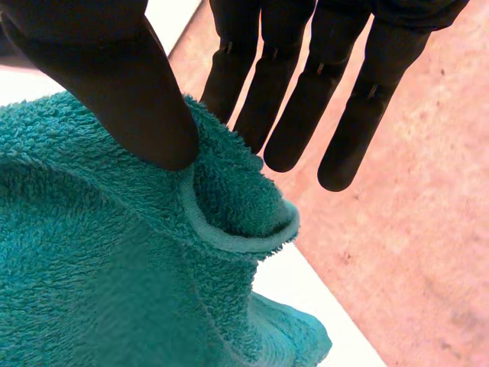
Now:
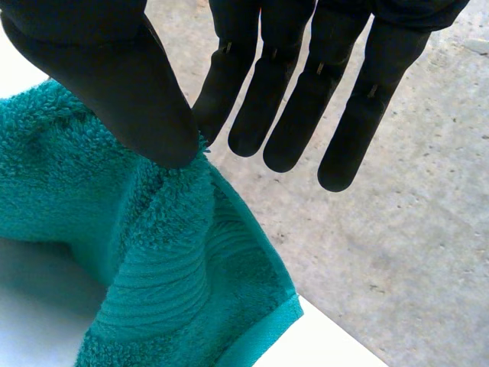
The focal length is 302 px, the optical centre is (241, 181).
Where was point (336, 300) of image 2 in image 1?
[396, 344]
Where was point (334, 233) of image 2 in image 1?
[410, 271]
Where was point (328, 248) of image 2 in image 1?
[398, 284]
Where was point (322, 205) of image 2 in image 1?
[403, 236]
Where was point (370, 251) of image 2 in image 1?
[451, 304]
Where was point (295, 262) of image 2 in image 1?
[357, 289]
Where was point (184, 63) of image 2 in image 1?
hidden
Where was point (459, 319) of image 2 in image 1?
out of view
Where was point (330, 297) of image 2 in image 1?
[389, 338]
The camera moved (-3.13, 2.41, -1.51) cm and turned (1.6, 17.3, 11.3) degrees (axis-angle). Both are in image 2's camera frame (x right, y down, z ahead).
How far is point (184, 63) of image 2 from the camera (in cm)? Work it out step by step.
Same point in image 1: hidden, so can't triangulate
Depth ≈ 71.6 cm
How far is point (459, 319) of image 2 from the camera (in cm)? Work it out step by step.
Same point in image 1: out of view, so can't triangulate
Depth ≈ 53.5 cm
